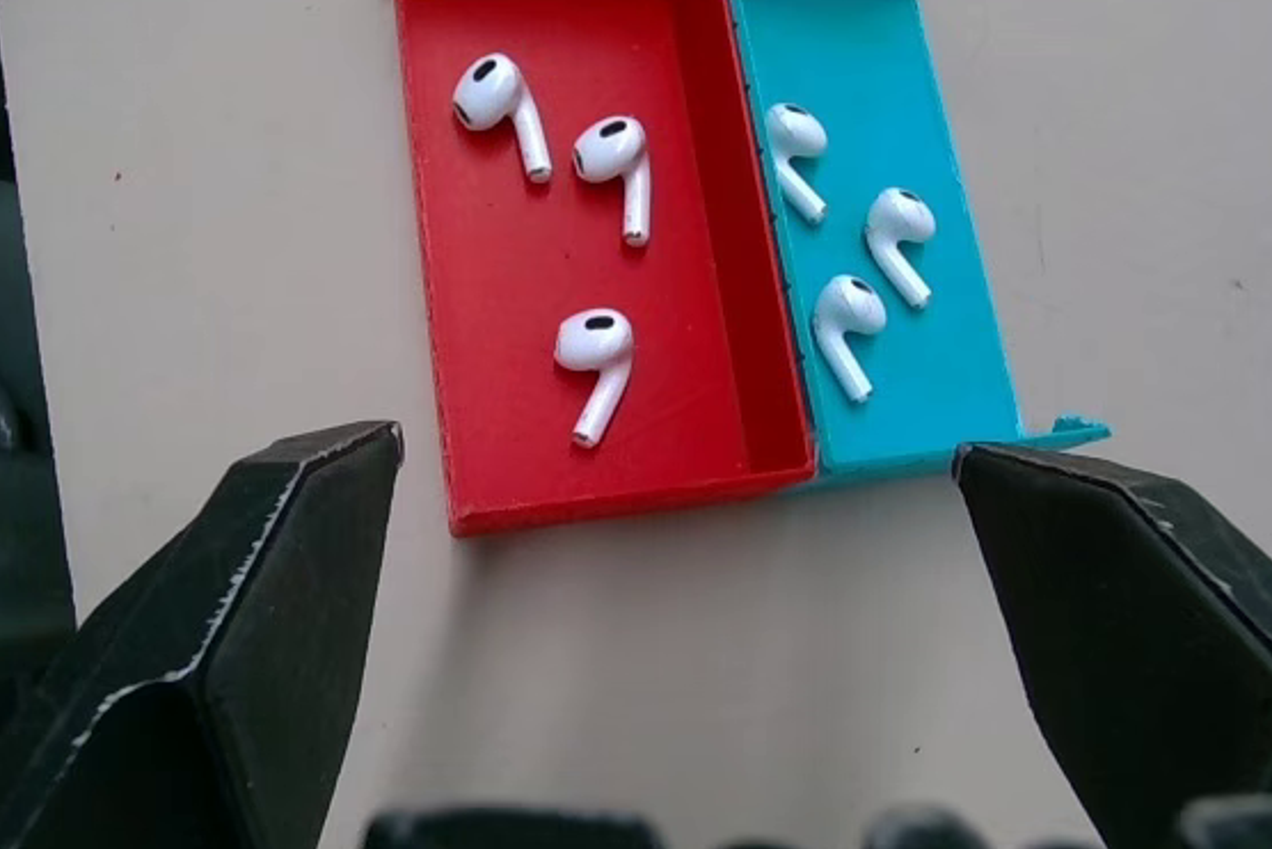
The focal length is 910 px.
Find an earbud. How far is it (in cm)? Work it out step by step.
Position in the image: (490, 90)
Edge pixels: (466, 70), (547, 151)
Span in the image = sqrt((547 - 466)**2 + (151 - 70)**2) = 115 px
Physical span ~ 2.6 cm
Distance from the camera = focal length * physical span / span in the image = 910 * 2.6 / 115 = 20.6 cm
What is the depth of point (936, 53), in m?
0.255
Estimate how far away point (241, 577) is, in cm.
6.4
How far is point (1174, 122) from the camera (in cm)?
26.9
